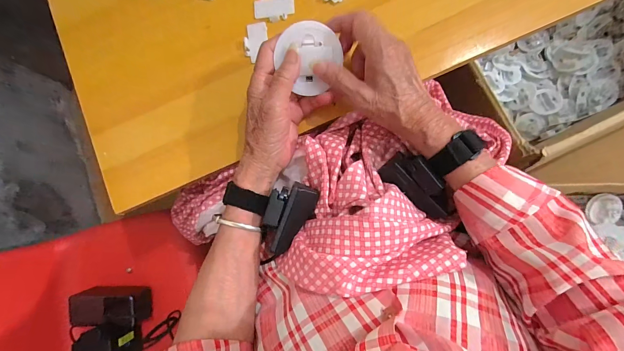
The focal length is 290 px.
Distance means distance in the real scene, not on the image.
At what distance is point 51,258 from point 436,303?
2.151 feet

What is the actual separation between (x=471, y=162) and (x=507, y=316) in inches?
4.91

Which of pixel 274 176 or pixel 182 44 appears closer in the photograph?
pixel 274 176

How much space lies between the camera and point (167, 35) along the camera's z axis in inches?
14.17

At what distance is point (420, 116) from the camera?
0.841ft

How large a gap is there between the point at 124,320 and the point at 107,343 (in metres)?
0.039

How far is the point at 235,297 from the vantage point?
0.268 meters

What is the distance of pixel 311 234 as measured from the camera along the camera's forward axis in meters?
0.278

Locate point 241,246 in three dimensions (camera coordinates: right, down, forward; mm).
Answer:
(-66, 67, 273)

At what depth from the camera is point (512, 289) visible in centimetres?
24.8

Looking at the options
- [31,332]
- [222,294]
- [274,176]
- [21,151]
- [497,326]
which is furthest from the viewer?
[21,151]

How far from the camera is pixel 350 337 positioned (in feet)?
0.722

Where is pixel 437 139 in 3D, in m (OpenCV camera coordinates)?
(0.109, -0.031, 0.253)

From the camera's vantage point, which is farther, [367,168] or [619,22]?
[619,22]

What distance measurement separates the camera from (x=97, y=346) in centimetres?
48.1

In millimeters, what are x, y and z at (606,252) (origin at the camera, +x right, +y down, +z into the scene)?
(219, 58, 217)

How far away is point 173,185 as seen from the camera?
0.349 metres

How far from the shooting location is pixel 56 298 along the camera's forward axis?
53.9 cm

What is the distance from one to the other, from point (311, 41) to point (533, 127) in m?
0.674

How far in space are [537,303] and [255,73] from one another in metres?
0.306

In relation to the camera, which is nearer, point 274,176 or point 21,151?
point 274,176

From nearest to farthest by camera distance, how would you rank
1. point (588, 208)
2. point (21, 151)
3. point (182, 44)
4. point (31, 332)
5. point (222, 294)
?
point (222, 294) < point (182, 44) < point (31, 332) < point (588, 208) < point (21, 151)

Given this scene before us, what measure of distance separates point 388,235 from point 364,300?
57 millimetres
